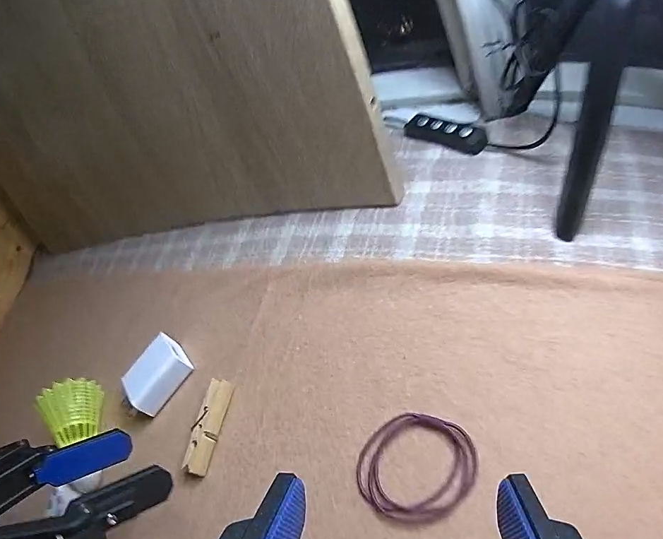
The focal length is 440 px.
Work out how far the surface at 196,389 is from the camera's viewpoint. Answer: 27.5 centimeters
Of the two, the surface at 157,263 and the surface at 621,204, which is closest to the camera? Answer: the surface at 621,204
Which is nearer to the camera, would you say: the surface at 434,381 or the surface at 587,375? Answer: the surface at 587,375
Find the depth of the surface at 193,253. Answer: 37.5 centimeters
What's the distance to the surface at 587,312 from the camera position? Answer: 19.3 centimeters
